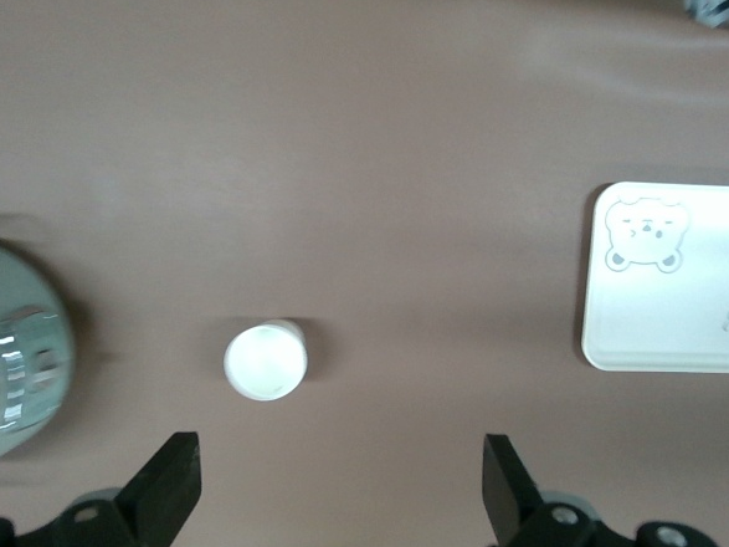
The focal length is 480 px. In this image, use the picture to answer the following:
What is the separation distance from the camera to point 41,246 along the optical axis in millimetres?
546

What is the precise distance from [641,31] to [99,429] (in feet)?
2.552

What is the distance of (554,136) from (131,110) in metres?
0.476

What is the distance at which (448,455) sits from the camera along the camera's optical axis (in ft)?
1.919

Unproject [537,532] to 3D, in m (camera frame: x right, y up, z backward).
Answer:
(0.036, -0.054, -0.099)

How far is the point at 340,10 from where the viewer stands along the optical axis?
52.6cm

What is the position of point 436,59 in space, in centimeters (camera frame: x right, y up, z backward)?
(8.0, 23.8, -53.4)

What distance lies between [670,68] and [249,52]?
475 millimetres

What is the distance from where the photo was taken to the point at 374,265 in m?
0.558

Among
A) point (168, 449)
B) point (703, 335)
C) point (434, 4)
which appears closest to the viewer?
point (168, 449)

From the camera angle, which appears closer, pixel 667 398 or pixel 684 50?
pixel 684 50

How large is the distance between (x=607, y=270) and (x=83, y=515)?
577mm

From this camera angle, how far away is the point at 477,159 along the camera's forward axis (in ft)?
1.796

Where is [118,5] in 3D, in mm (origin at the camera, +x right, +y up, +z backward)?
(-265, 288, -520)

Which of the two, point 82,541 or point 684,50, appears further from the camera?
point 684,50

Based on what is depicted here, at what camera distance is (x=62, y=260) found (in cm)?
54.8

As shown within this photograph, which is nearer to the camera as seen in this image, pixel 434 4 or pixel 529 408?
pixel 434 4

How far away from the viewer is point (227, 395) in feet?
1.873

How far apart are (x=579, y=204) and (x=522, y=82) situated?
15.4 centimetres

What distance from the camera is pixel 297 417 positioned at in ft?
1.888

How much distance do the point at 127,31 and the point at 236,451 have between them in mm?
491

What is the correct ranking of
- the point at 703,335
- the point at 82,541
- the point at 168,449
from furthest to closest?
the point at 703,335 > the point at 168,449 > the point at 82,541

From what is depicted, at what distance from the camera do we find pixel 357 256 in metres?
0.556
